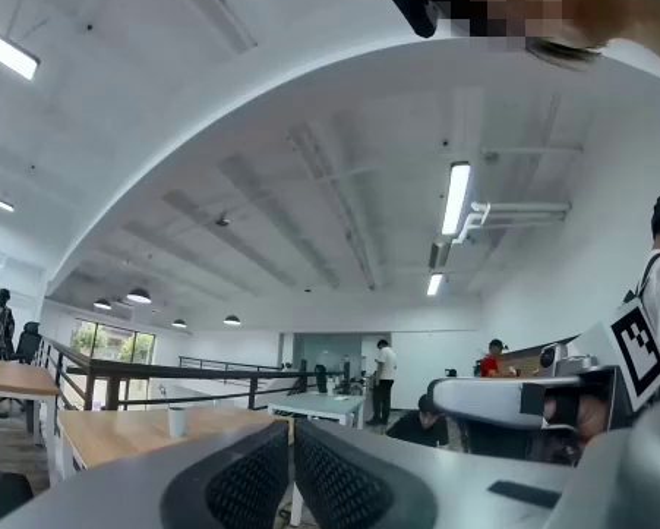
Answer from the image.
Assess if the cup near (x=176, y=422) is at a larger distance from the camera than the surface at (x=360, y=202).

no

